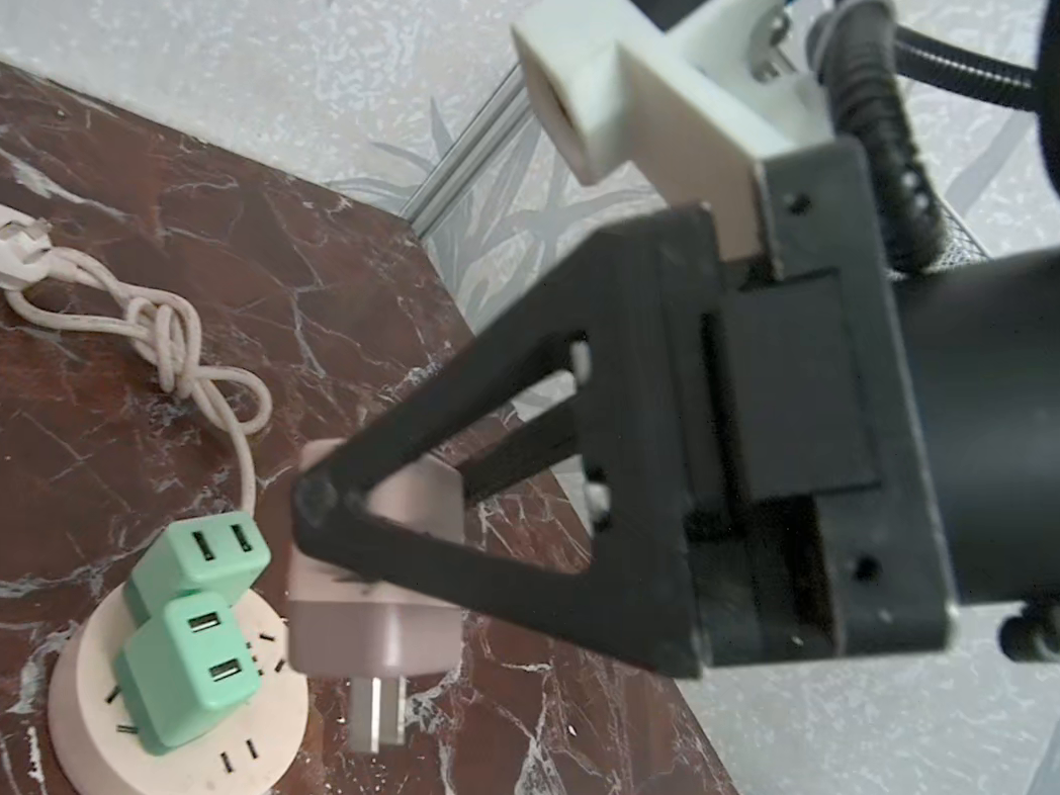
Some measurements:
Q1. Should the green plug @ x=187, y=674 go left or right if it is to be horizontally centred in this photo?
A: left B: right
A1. B: right

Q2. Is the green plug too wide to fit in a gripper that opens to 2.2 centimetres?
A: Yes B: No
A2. A: Yes

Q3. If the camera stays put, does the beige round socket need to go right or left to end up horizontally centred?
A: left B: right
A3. B: right

